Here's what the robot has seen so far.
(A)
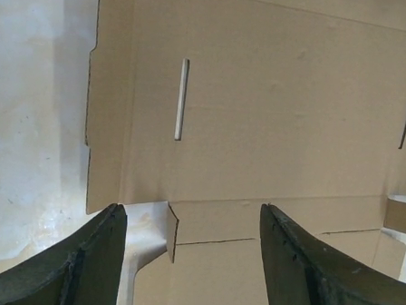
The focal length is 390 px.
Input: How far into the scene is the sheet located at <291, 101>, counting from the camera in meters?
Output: About 0.274 m
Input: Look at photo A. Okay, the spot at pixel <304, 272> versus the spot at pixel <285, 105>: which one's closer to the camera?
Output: The spot at pixel <304, 272>
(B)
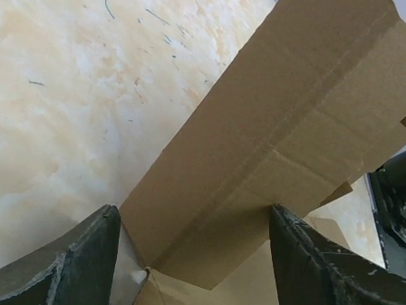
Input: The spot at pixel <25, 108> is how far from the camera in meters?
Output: About 0.169 m
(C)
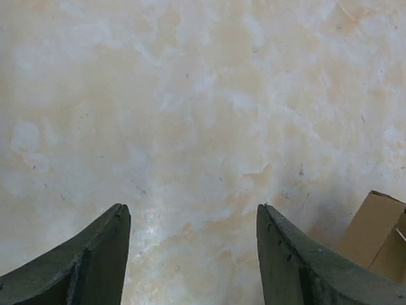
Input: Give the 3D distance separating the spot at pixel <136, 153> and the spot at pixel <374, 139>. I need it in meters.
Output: About 0.233 m
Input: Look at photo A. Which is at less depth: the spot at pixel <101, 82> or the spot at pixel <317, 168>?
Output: The spot at pixel <101, 82>
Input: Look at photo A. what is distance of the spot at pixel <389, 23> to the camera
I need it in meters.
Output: About 0.293 m
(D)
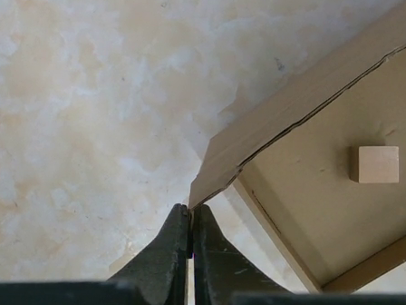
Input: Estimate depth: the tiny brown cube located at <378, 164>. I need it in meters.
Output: About 0.258 m
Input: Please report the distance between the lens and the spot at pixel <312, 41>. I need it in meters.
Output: About 0.286 m
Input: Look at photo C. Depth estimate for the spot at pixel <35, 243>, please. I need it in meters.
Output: About 0.201 m
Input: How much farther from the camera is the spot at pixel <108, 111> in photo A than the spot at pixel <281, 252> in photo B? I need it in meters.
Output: 0.083 m
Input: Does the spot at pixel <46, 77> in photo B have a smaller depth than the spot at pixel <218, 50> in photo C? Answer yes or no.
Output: Yes
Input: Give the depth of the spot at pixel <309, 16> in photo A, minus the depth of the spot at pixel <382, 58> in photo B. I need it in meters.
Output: 0.145 m
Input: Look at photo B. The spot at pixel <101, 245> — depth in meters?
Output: About 0.121 m
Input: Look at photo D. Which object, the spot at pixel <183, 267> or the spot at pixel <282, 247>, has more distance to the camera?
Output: The spot at pixel <282, 247>
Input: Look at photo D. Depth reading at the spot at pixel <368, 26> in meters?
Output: About 0.281 m
